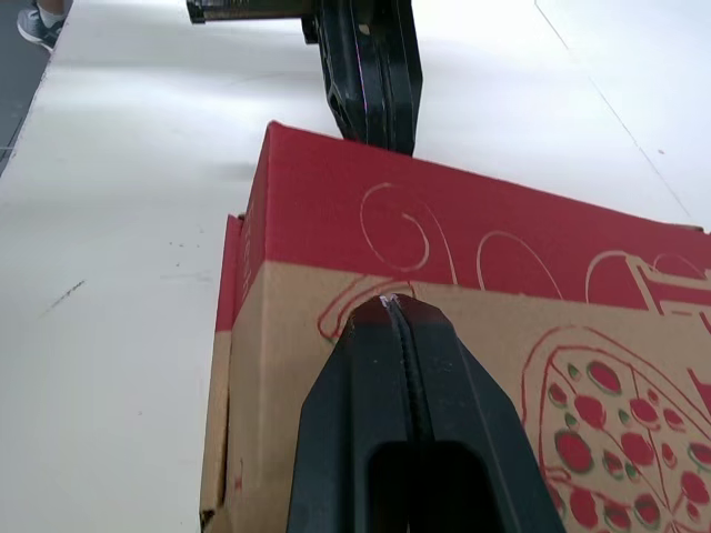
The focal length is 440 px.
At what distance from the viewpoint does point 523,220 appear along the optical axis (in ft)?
0.481

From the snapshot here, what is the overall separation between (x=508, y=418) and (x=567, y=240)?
0.348ft

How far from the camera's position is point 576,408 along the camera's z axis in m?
0.115

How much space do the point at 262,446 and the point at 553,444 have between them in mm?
72

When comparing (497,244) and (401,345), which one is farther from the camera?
(497,244)

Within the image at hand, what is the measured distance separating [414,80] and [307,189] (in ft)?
0.210

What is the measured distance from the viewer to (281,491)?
7.7 centimetres

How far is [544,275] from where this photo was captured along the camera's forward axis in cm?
13.7

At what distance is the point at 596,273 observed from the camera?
0.147 meters

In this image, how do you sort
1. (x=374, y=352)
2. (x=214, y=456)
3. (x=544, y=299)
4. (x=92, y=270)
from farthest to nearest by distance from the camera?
1. (x=92, y=270)
2. (x=544, y=299)
3. (x=214, y=456)
4. (x=374, y=352)

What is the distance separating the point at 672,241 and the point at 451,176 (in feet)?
0.341

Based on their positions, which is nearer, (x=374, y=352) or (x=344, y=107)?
(x=374, y=352)

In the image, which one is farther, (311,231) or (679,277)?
(679,277)

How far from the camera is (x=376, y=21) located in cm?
14.6

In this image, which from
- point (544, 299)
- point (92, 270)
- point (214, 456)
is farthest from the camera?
point (92, 270)

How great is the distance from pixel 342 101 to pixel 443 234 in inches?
2.22

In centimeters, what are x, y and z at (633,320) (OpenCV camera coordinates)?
(9.1, 1.7, 14.2)

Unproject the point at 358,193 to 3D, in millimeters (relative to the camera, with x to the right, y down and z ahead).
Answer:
(0, -21, 124)

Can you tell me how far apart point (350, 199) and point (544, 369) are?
0.071 m

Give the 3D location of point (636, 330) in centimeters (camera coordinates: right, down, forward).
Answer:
(9.0, 2.0, 13.9)

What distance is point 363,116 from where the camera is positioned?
0.472ft

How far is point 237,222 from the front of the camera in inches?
6.03

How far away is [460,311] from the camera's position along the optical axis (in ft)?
0.385
